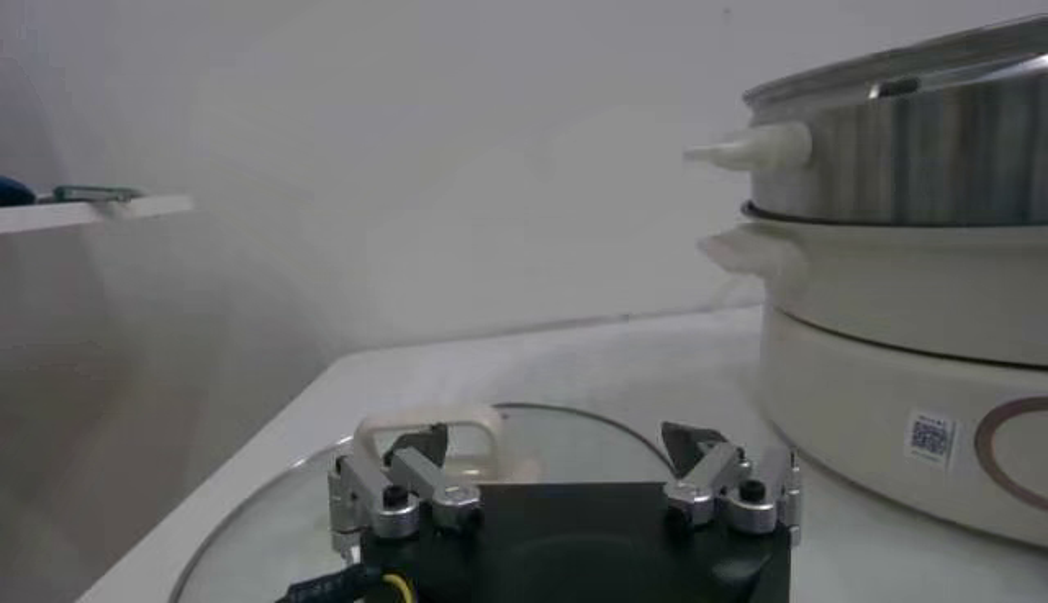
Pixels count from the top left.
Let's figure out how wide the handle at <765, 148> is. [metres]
Something like 0.022 metres.
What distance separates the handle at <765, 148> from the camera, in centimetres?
Roughly 27.7 centimetres.
